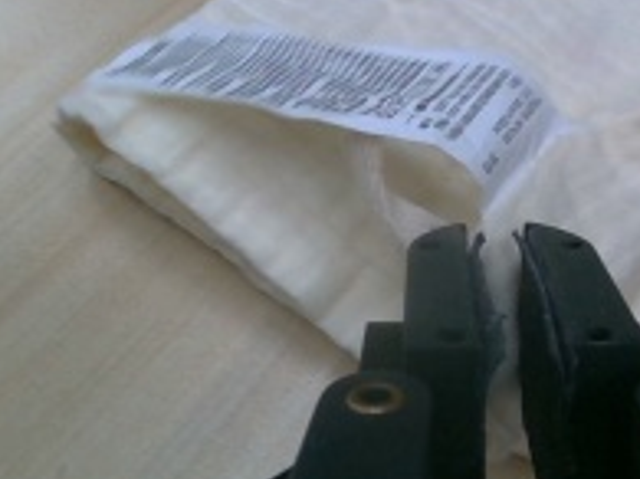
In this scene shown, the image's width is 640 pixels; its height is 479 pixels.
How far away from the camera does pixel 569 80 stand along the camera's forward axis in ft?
0.54

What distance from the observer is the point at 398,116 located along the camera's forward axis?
0.11 meters

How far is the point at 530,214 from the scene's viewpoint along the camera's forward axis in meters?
0.11

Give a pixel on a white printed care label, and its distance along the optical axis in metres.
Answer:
[346, 83], 0.124 metres

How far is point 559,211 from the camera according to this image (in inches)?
4.68

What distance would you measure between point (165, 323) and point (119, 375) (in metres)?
0.01

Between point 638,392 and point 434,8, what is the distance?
13.6 centimetres

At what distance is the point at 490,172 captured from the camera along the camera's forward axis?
0.345ft

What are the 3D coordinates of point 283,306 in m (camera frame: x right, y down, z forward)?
(-0.006, 0.013, 0.139)

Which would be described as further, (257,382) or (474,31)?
(474,31)

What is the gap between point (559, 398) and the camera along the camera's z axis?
2.80 inches

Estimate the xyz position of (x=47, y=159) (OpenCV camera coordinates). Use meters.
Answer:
(-0.057, -0.017, 0.160)

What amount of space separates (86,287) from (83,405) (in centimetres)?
2.4

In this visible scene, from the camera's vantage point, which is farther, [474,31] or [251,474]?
[474,31]

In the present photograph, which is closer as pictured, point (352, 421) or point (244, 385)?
point (352, 421)

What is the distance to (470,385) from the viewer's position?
0.07m

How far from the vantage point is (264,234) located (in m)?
0.12

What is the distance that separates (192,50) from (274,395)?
0.222ft
